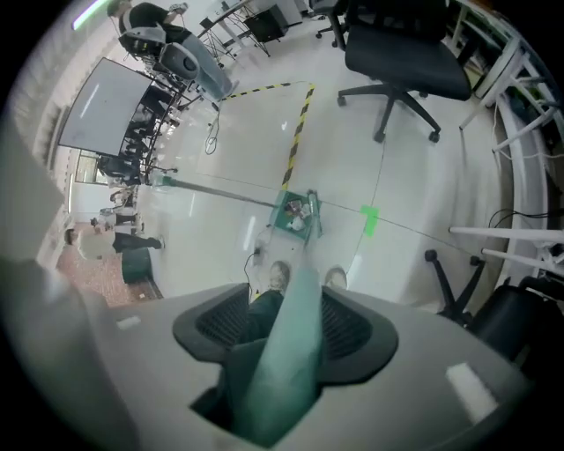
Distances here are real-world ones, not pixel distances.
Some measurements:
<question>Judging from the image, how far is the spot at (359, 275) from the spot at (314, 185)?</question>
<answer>Approximately 58.2 cm.</answer>
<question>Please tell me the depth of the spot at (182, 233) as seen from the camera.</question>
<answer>Approximately 141.9 cm.</answer>
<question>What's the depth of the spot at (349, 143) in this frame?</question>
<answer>Approximately 67.8 cm.</answer>
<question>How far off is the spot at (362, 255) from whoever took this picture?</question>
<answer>Approximately 65.2 cm.</answer>
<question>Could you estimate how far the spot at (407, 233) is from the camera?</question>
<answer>Approximately 55.1 cm.</answer>
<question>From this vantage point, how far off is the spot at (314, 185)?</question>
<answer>Approximately 76.9 cm.</answer>
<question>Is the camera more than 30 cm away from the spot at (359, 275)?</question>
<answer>Yes.</answer>
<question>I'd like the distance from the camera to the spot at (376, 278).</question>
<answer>Approximately 61.3 cm.</answer>
